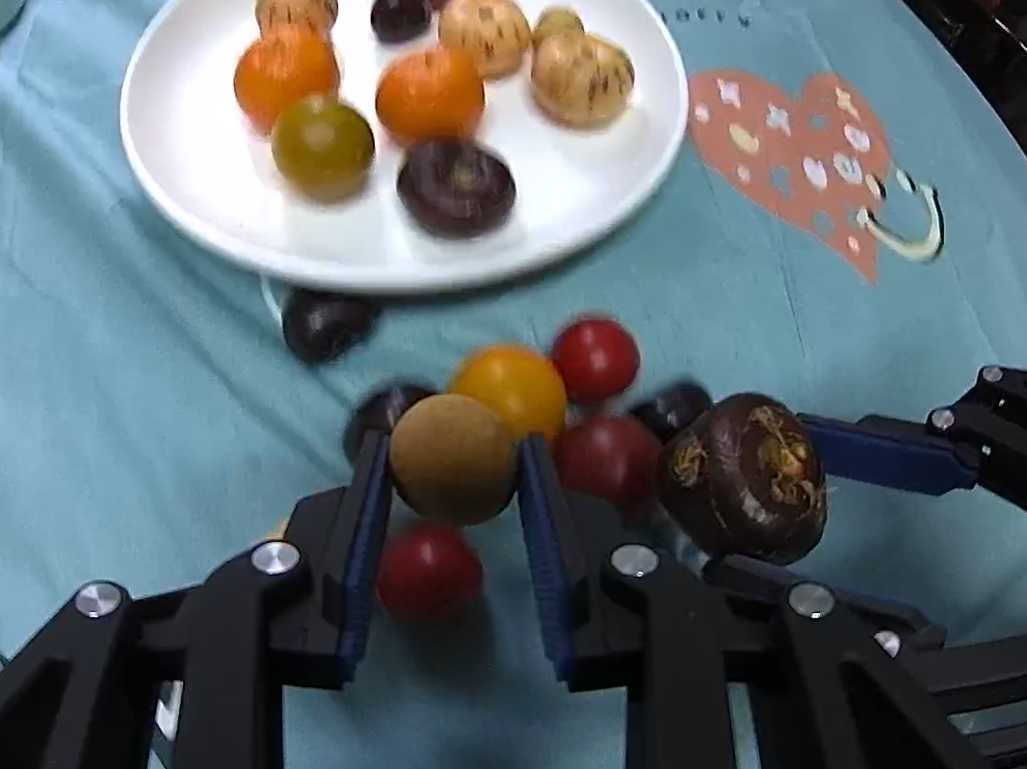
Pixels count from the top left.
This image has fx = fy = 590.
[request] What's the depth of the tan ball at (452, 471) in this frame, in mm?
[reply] About 109 mm
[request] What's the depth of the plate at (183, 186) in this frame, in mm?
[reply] About 212 mm
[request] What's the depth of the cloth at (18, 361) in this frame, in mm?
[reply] About 197 mm
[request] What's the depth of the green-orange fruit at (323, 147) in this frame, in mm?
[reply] About 206 mm
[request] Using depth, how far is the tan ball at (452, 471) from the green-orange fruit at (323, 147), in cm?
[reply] About 13.8 cm
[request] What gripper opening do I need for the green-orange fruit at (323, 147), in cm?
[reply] About 3.8 cm
